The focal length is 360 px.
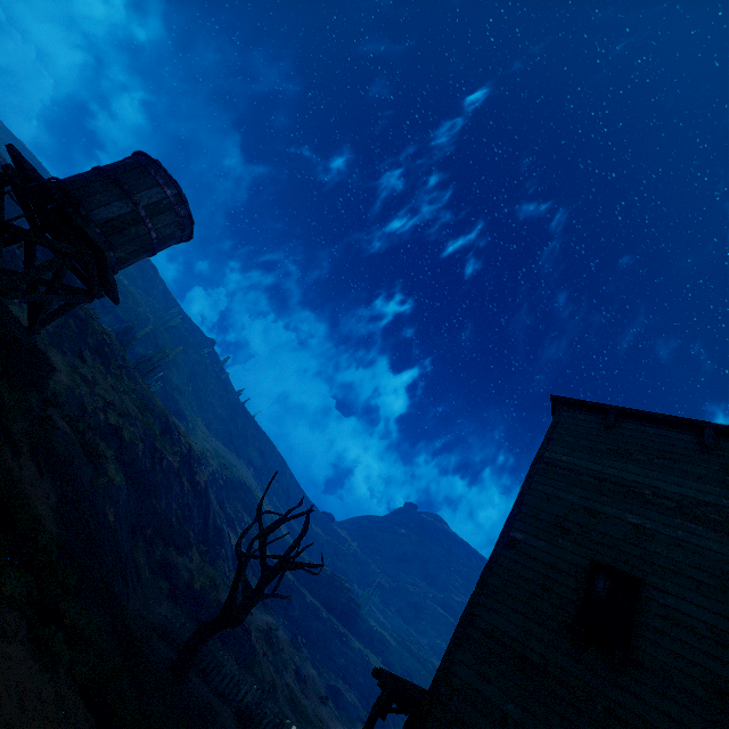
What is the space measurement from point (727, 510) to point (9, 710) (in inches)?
429

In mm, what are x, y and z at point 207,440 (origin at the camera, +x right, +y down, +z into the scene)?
(-24452, 11826, 56906)

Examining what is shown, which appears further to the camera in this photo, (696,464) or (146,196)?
(146,196)

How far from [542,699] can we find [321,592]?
51.6 meters

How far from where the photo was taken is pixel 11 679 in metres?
4.08

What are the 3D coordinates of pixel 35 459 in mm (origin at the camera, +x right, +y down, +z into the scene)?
(-7741, 2240, 8586)

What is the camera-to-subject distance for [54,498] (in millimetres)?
8523

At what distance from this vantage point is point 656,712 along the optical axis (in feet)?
16.9

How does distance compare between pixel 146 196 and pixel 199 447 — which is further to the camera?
pixel 199 447

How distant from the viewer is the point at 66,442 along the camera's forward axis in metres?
11.1

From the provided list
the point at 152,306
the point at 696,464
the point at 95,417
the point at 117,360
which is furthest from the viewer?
the point at 152,306

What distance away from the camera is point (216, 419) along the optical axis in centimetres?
7669

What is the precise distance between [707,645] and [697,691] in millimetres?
698

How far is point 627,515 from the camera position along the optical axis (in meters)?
7.29

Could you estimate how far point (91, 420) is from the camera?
1709 centimetres

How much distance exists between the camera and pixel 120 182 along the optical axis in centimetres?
946

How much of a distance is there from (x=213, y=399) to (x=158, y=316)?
20307 millimetres

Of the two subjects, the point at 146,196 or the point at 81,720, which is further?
the point at 146,196

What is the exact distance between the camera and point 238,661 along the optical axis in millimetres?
19234

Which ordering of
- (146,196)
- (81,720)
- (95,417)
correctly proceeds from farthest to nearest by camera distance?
(95,417) > (146,196) > (81,720)

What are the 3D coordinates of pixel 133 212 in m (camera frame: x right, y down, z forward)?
(-6.10, -4.02, 9.64)

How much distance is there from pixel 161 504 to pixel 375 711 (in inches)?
689

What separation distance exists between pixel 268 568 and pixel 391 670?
5262 cm
